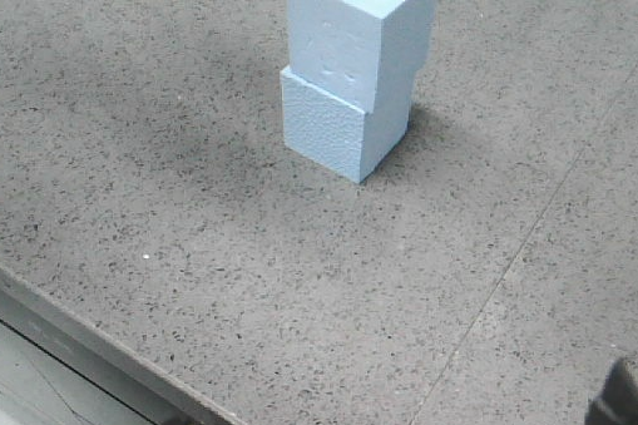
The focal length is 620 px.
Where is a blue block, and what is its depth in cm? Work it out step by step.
Position in the image: (347, 138)
Edges: (283, 120), (404, 134)
Apparent size = sqrt((404 - 283)^2 + (134 - 120)^2) = 122 px
Actual size: about 8.1 cm
Distance from the camera = focal length * actual size / apparent size = 620 * 8.1 / 122 = 41.2 cm
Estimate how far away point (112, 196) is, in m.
0.377
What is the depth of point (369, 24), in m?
0.309
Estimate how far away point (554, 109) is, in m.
0.461
